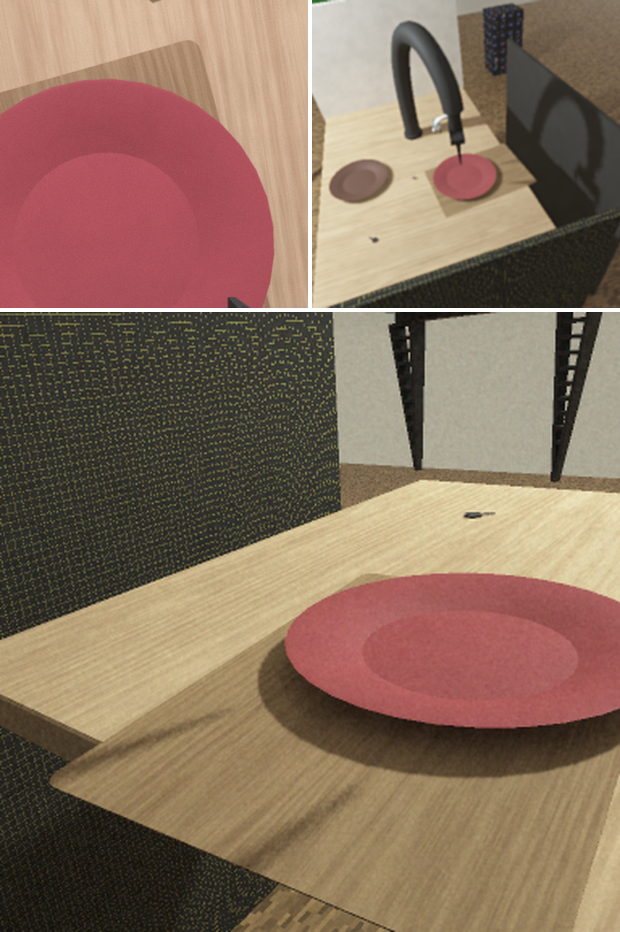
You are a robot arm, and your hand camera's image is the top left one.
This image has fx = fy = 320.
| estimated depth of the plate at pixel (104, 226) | 25 cm |
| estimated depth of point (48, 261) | 24 cm |
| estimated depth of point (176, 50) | 26 cm |
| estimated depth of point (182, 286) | 26 cm |
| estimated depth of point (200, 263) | 26 cm |
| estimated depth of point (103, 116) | 24 cm |
